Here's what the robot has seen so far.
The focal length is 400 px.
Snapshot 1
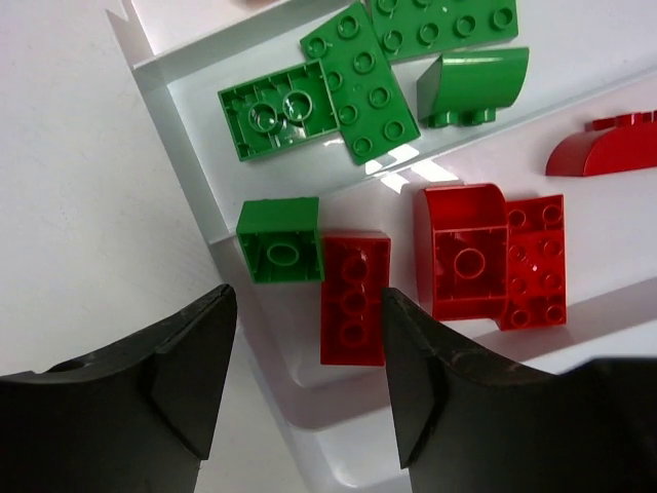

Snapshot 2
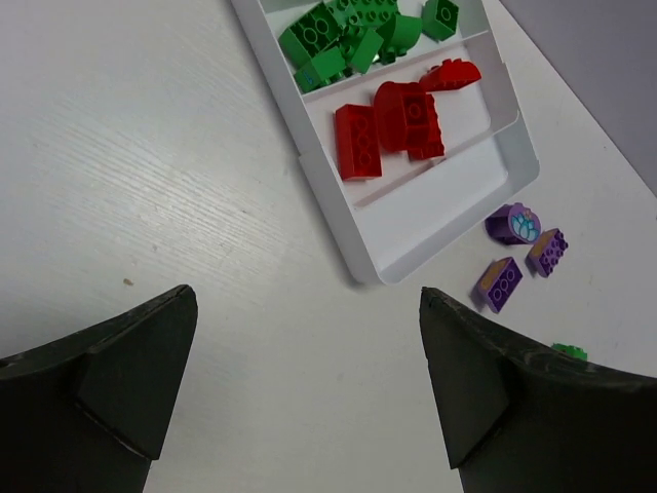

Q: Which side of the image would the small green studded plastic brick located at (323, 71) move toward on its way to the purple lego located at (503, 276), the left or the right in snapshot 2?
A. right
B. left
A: A
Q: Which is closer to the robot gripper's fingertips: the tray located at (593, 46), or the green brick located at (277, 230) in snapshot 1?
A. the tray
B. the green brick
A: B
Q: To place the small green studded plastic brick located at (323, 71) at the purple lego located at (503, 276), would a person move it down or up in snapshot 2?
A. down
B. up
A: A
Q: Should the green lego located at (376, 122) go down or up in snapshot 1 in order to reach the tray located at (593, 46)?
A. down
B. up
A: B
